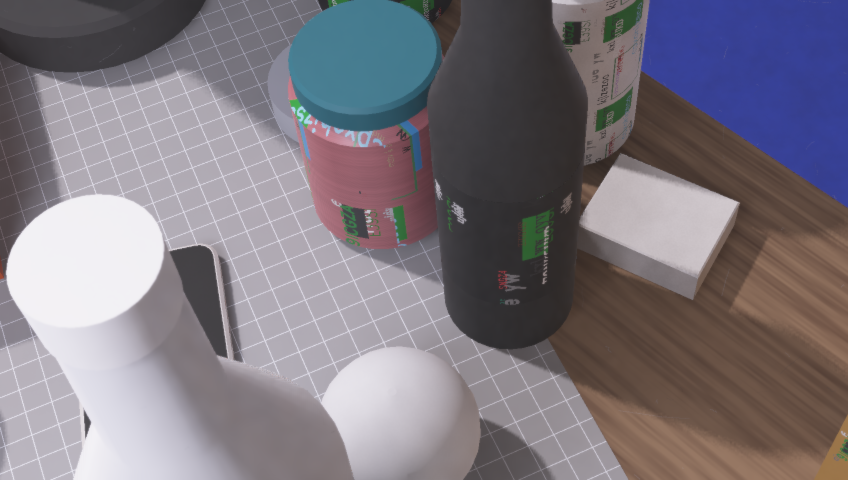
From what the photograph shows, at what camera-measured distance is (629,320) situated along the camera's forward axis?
1.850ft

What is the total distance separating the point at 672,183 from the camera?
22.82 inches

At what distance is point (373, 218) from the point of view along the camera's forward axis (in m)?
0.564

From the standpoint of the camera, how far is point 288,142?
632 mm

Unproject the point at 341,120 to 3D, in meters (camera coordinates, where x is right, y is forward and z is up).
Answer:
(-0.034, 0.512, 0.050)

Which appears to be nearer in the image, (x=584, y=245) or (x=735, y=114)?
(x=584, y=245)

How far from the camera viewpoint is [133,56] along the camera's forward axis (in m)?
0.663

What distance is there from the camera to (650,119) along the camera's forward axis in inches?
24.70

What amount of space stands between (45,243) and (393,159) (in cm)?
30.0

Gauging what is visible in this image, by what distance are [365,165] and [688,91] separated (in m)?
1.291

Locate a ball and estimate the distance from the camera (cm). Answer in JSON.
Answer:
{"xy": [404, 416], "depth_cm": 47.2}

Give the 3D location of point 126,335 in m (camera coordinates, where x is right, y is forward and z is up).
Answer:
(-0.056, 0.234, -0.018)

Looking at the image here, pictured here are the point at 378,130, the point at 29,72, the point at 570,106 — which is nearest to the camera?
the point at 570,106

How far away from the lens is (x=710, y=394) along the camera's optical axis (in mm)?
541

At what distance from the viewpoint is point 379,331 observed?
56.8 centimetres

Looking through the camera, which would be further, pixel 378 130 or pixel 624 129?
pixel 624 129

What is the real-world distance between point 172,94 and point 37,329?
1.431 feet

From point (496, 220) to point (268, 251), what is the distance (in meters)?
0.161
